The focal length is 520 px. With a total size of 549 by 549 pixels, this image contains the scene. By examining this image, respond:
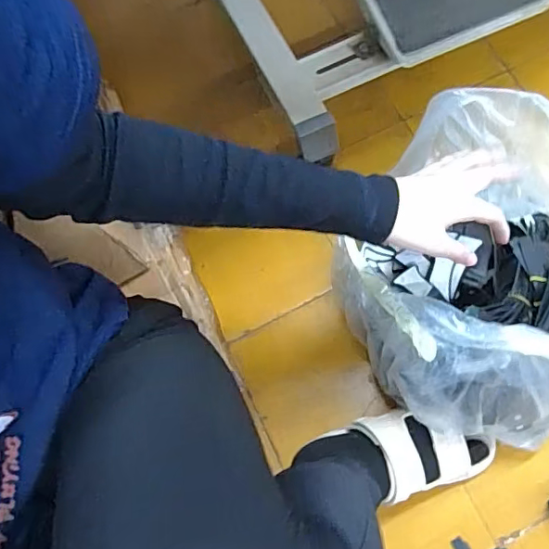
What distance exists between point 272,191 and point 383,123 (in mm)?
481

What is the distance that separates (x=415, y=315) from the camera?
517mm

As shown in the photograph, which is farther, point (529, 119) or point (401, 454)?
point (401, 454)

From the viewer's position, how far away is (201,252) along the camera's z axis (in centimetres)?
80.1

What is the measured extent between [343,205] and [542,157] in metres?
0.236

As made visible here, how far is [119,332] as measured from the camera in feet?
1.530

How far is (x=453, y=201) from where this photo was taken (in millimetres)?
425

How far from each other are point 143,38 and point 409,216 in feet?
2.542

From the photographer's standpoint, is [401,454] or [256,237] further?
[256,237]

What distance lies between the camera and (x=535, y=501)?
1.961ft

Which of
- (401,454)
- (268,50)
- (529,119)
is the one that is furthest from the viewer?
(268,50)

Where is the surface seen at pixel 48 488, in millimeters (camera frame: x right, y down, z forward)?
(-147, 147, 397)

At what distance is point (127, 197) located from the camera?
42.1 cm

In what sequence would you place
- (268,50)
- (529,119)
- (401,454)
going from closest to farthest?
1. (529,119)
2. (401,454)
3. (268,50)

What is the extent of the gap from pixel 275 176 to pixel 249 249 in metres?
0.386

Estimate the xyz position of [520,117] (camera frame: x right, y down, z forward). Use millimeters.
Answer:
(239, -152, 468)

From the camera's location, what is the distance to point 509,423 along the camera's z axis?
543mm

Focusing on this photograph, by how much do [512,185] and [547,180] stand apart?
3.6cm

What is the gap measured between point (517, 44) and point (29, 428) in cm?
83.0

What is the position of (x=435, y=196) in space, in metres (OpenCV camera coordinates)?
(0.140, -0.067, 0.427)

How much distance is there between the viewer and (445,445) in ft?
1.933

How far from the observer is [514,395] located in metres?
0.508
